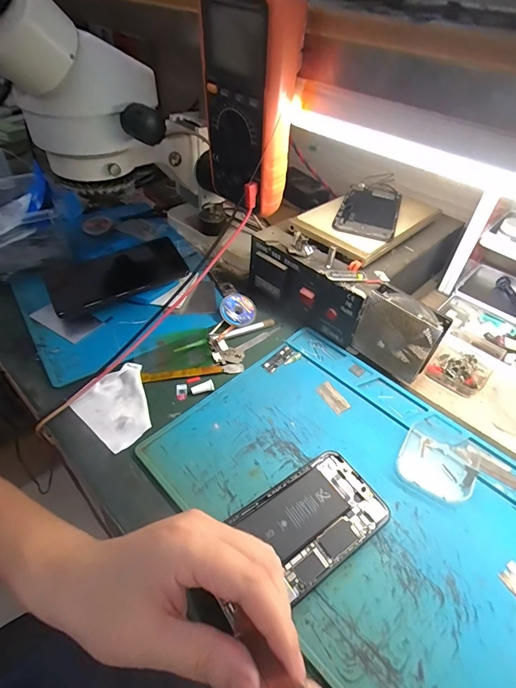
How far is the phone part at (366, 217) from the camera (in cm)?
48.1
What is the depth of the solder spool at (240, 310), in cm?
47.0
